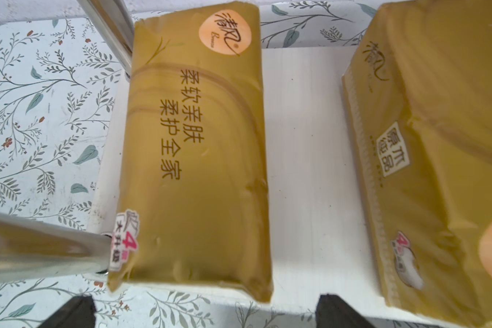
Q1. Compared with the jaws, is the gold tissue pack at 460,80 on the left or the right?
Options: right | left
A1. right

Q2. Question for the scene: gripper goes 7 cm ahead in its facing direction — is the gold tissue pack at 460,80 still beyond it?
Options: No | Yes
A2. No

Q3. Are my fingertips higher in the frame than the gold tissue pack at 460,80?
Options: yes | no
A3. no

